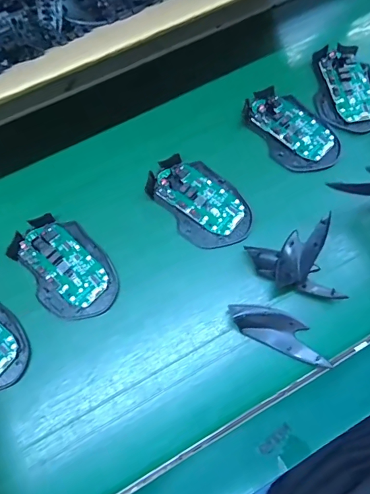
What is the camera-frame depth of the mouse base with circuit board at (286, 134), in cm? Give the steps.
Opposite edges: (247, 98), (330, 167)
Physical size across the view ≈ 12.1 cm
Size in the image = √((330 - 247)² + (167 - 98)²) = 108 px
Focal length ≈ 380 px
Distance = focal length · physical size / size in the image = 380 · 12.1 / 108 = 42.6 cm
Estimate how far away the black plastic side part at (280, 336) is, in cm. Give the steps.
Opposite edges: (230, 317), (332, 365)
Physical size across the view ≈ 10.4 cm
Size in the image = √((332 - 230)² + (365 - 317)²) = 113 px
Distance = focal length · physical size / size in the image = 380 · 10.4 / 113 = 35.0 cm
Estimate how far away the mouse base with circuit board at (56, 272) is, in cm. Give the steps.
Opposite edges: (28, 221), (109, 308)
Physical size across the view ≈ 11.7 cm
Size in the image = √((109 - 28)² + (308 - 221)²) = 119 px
Distance = focal length · physical size / size in the image = 380 · 11.7 / 119 = 37.4 cm
